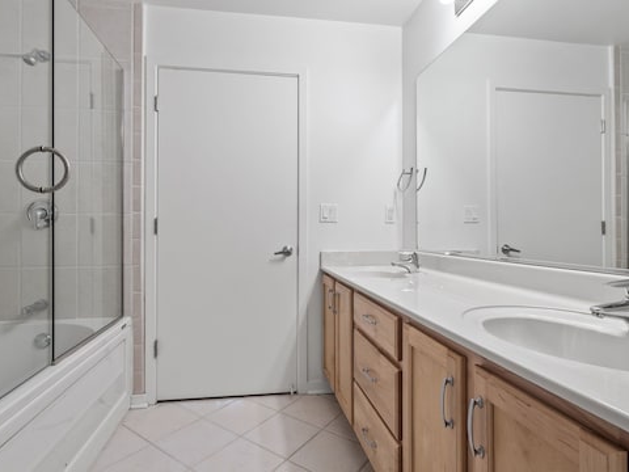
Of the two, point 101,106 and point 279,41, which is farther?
point 279,41

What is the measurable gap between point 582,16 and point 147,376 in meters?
2.45

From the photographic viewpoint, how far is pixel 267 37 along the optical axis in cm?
221

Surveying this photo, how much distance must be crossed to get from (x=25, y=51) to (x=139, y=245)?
1027 millimetres

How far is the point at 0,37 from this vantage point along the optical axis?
4.20ft

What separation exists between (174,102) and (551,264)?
78.3 inches

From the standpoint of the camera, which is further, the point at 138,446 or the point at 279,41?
the point at 279,41

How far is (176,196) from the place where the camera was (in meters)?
2.11

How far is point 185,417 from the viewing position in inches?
76.5

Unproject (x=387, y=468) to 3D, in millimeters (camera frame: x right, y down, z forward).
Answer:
(231, 742, 1193)

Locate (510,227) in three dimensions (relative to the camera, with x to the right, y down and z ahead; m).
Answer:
(0.76, -0.03, 1.46)

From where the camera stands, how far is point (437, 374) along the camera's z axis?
0.91 metres

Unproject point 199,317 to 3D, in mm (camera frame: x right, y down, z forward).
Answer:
(-665, 474, 2138)

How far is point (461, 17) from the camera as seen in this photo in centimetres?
176

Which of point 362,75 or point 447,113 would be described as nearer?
point 447,113

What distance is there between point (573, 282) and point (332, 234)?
1330mm

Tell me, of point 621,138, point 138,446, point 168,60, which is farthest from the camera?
point 168,60

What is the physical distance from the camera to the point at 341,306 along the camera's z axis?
6.03 ft

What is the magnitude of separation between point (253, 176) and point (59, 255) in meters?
1.06

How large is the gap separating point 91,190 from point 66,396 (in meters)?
0.91

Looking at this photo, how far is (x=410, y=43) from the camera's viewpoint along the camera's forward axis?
88.8 inches

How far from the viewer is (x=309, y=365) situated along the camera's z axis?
7.39 ft

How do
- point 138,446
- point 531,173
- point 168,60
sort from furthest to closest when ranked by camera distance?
point 168,60
point 138,446
point 531,173
